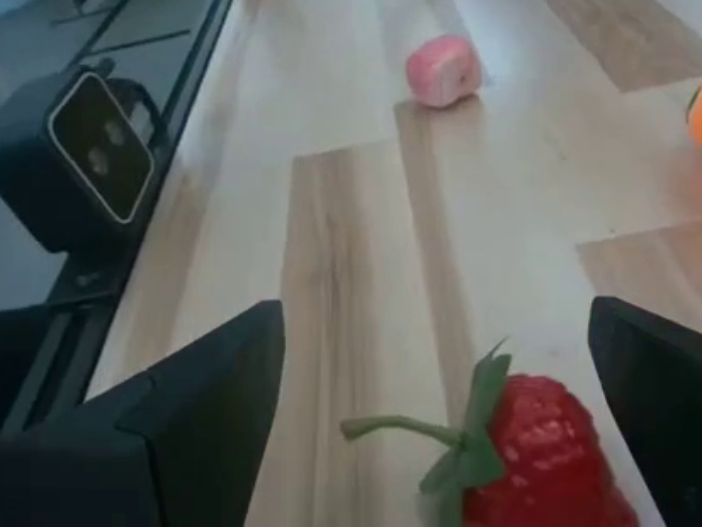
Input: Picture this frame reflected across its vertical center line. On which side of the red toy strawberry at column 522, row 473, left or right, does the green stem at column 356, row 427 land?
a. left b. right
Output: b.
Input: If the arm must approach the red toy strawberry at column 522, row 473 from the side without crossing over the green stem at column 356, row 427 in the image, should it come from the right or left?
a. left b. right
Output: b.
